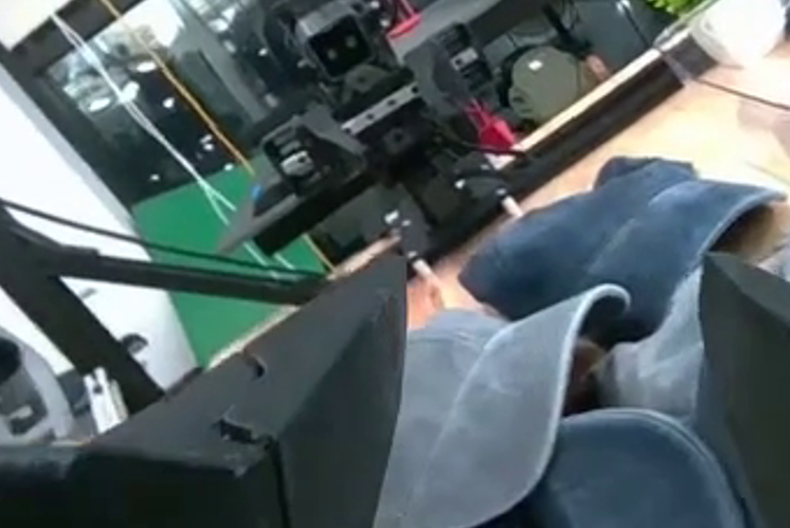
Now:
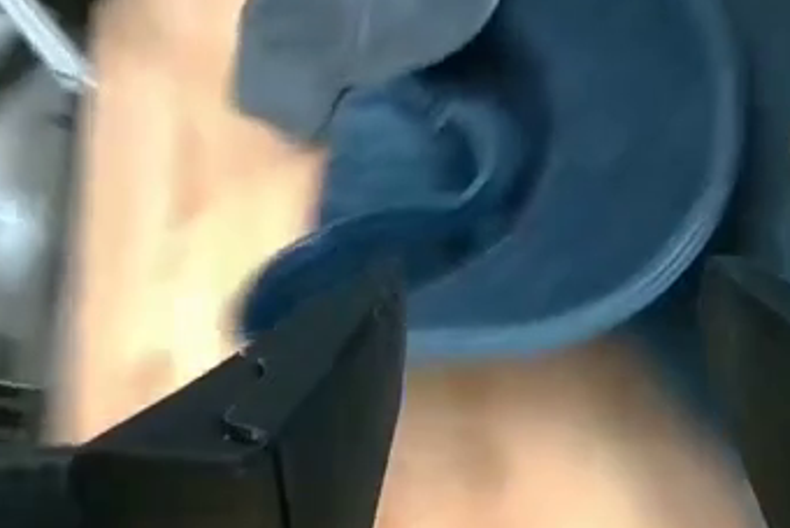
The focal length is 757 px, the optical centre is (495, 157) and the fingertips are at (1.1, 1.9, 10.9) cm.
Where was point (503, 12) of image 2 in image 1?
[545, 484]
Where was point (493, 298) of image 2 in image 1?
out of view
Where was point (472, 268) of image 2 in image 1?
out of view
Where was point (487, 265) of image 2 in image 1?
out of view
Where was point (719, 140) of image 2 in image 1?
out of view
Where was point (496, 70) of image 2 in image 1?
out of view
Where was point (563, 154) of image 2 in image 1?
out of view
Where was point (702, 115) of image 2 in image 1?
out of view
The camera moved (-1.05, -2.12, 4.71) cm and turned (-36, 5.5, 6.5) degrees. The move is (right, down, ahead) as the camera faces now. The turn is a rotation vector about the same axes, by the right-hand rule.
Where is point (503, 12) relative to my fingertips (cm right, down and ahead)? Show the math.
In image 1: (545, 484)
Lens distortion: small
Corrected for the turn = (545, 484) rotated by (36, -5.5, -6.5) degrees = (477, -15)
Shift in y = -15 - 12 = -27 px
Pixels from centre = -15 - 157 = -172 px
Depth = (focal length · move down - pixels from centre · move ahead) / shift = (757 · (-2.12) - (-172) · 4.71) / (-27) = (-1604.84 - (-810.12)) / (-27) = -794.72 / (-27) = 29.4 cm
Right of the camera = (x - centre x) · depth / focal length = (503 - 495) · 29.4 / 757 = 0.3 cm
Down from the camera = (y - centre y) · depth / focal length = (12 - 157) · 29.4 / 757 = -5.6 cm
From the fingertips = (right, down, depth) - fingertips = (0.3, -5.6, 29.4) - (1.1, 1.9, 10.9) = (-0.8, -7.5, 18.5) cm
Between the fingers? no
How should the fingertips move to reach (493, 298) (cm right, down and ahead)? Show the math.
In image 1: out of view, so can't triangulate
Depth ≈ 22.4 cm
Right of the camera = (x - centre x) · depth / focal length = (493 - 495) · 22.4 / 757 = -0.1 cm
Down from the camera = (y - centre y) · depth / focal length = (298 - 157) · 22.4 / 757 = 4.2 cm
From the fingertips = (right, down, depth) - fingertips = (-0.1, 4.2, 22.4) - (1.1, 1.9, 10.9) = (-1.2, 2.3, 11.5) cm
Between the fingers? no
